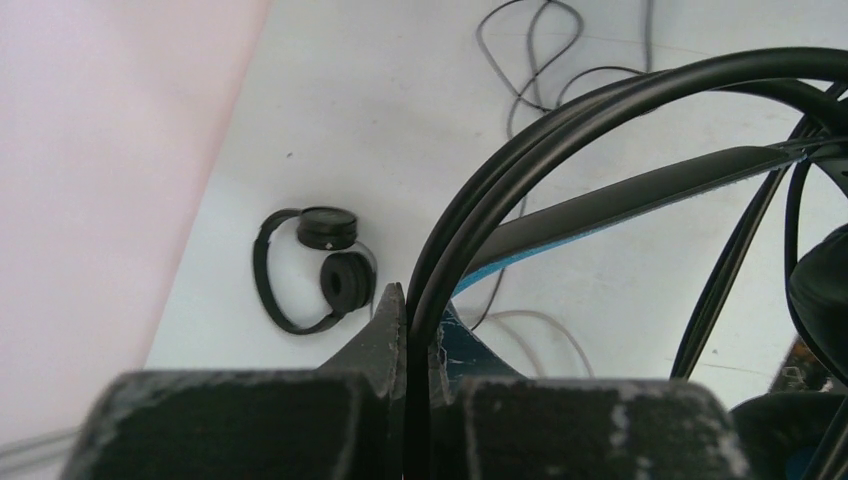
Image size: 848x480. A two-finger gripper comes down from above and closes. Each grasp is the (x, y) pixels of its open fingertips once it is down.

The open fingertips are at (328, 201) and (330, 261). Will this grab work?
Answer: Yes

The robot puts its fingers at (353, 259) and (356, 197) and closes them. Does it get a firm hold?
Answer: No

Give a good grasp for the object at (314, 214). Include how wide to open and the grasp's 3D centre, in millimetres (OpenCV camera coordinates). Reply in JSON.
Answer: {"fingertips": [[326, 268], [331, 193]], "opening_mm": 86, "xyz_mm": [-113, -12, 495]}

